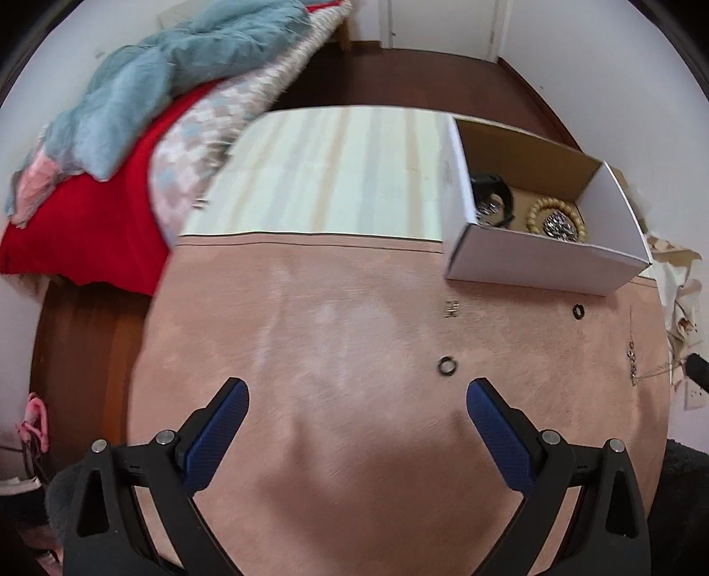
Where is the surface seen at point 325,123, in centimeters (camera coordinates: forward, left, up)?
(28.6, 3.9, 22.1)

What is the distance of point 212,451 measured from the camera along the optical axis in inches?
2.81

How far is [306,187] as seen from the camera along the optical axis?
24.4cm

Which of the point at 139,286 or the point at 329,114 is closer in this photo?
the point at 329,114

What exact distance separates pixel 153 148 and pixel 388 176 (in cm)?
32.5

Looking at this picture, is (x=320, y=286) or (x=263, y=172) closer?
(x=320, y=286)

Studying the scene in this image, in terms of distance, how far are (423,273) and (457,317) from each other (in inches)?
1.69

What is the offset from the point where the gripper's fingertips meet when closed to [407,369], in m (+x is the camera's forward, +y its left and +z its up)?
(0.047, -0.035, -0.011)

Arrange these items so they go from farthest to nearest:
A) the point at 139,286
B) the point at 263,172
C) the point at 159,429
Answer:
1. the point at 139,286
2. the point at 263,172
3. the point at 159,429

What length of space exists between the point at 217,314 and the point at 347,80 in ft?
5.107

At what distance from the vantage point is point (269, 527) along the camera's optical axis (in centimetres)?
13.8

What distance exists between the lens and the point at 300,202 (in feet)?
0.778

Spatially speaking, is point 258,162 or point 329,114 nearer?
point 258,162

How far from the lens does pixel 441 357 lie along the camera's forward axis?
179 millimetres

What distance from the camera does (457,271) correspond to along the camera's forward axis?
0.611 ft

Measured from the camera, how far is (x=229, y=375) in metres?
0.182

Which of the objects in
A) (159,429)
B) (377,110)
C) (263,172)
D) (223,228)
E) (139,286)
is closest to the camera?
(159,429)

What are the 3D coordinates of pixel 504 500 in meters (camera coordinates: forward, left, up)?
(0.135, -0.107, -0.144)

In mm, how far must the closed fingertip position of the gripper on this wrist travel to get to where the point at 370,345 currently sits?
56

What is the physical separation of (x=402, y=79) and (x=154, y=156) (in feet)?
4.791

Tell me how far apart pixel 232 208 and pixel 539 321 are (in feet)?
0.977

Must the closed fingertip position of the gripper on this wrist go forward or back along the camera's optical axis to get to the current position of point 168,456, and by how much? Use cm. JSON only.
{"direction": "back", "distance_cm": 7.6}

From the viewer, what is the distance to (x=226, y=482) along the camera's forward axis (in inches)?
5.94

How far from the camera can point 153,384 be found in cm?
18.0

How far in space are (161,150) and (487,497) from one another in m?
0.517

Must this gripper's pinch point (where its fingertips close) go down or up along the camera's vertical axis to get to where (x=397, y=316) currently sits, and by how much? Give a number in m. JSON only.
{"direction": "up", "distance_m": 0.024}

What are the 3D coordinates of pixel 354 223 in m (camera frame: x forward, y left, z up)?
(0.224, 0.002, 0.065)
